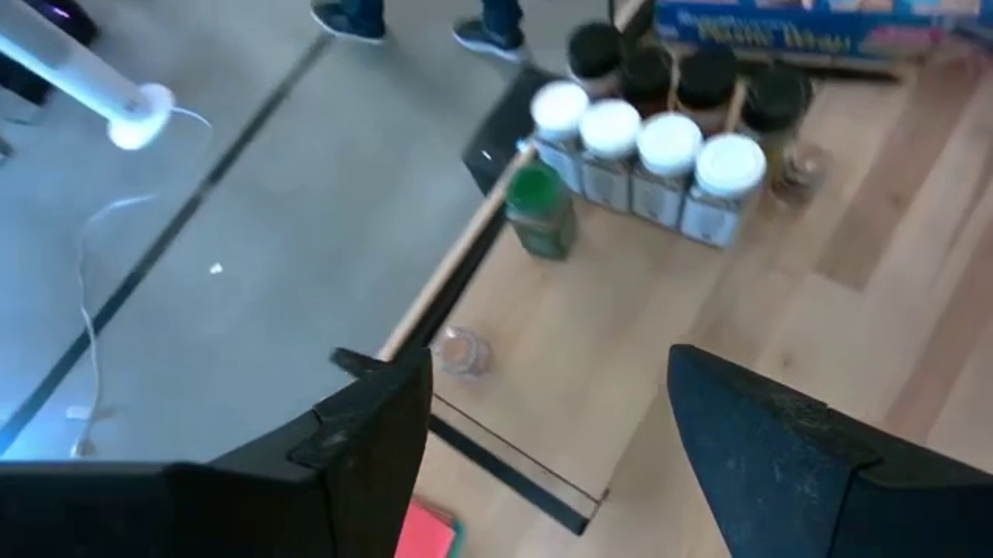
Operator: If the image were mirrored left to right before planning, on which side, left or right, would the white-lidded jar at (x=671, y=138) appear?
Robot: left
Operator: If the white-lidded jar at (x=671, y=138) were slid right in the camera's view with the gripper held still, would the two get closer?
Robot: no
